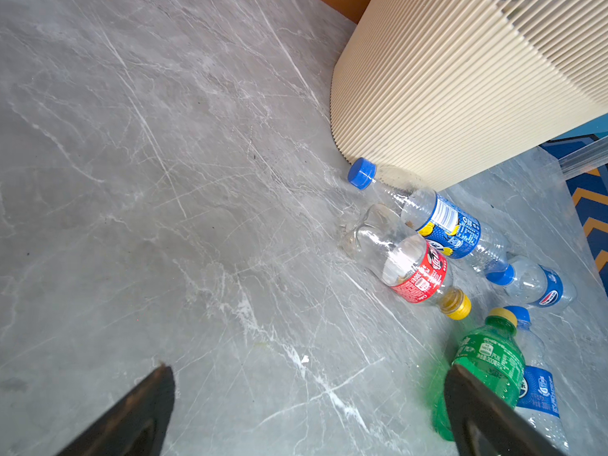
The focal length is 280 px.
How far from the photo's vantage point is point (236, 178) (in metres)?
0.281

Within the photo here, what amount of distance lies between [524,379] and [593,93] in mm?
274

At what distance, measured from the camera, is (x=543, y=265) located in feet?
1.657

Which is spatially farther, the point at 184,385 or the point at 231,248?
the point at 231,248

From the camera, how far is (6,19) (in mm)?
234

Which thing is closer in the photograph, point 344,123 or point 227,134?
point 227,134

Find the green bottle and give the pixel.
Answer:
(484, 366)

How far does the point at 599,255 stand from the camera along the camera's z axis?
66.3 cm

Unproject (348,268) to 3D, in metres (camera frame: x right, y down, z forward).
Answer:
(0.048, 0.041, 0.307)

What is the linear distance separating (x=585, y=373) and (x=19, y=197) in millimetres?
736

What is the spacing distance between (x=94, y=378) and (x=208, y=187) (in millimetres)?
155

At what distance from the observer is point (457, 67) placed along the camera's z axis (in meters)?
0.226

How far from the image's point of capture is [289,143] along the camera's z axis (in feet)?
1.073

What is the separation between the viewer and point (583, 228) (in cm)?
70.2

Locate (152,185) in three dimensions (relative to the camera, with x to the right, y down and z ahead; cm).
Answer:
(-12.9, -3.4, 24.3)

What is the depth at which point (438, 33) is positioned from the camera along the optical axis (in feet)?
0.732

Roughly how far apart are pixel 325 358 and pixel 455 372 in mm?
186
